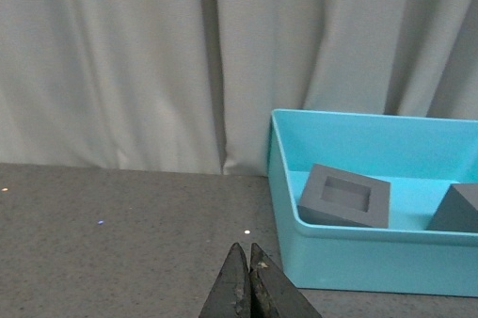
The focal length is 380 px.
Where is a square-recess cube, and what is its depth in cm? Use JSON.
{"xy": [339, 197], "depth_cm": 41.8}
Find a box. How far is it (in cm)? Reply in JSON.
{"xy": [435, 253], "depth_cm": 35.2}
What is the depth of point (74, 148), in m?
0.558
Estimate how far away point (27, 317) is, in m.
0.363
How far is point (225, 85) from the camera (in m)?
0.475
